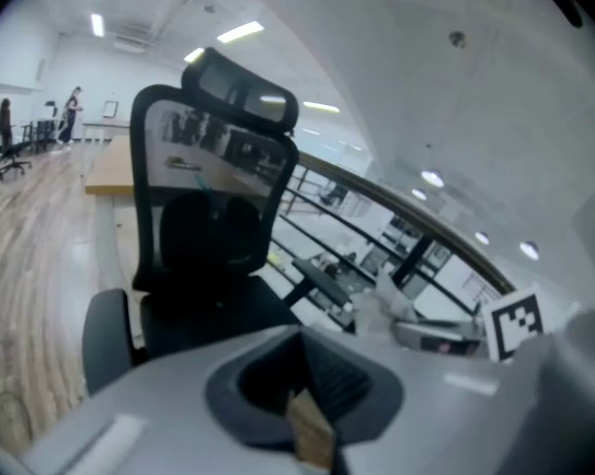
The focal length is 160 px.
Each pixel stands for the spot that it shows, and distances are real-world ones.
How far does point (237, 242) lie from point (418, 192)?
6.081 meters

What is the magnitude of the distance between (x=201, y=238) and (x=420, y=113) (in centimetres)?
372.0

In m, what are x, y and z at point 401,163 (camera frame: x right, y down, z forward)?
(3.063, -2.219, 4.203)

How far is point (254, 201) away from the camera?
53.0 centimetres

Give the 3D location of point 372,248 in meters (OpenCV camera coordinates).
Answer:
(2.347, 0.350, 4.915)

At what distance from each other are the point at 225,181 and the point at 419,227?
765 mm

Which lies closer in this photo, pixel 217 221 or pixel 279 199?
pixel 217 221

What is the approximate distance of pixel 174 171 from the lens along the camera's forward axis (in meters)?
0.333

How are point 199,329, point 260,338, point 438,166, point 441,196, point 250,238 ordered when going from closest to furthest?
point 260,338
point 199,329
point 250,238
point 438,166
point 441,196

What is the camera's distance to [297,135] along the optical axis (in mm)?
5019

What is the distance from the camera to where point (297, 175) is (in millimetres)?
2418

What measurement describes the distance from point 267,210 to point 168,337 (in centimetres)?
49.8

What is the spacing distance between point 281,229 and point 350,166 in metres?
3.444

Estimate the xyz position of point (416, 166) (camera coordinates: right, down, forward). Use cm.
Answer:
(338.6, -205.0, 391.8)

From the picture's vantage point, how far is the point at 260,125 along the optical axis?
44.1cm

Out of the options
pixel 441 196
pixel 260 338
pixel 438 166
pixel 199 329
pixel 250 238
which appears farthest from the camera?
pixel 441 196

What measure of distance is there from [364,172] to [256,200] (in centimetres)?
458.6

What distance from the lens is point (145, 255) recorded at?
1.062 feet

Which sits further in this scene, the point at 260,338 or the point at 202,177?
the point at 202,177

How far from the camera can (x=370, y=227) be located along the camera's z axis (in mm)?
5302

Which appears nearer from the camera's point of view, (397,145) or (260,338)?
(260,338)

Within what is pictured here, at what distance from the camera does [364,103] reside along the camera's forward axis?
79.43 inches

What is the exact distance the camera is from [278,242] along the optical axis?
1087mm
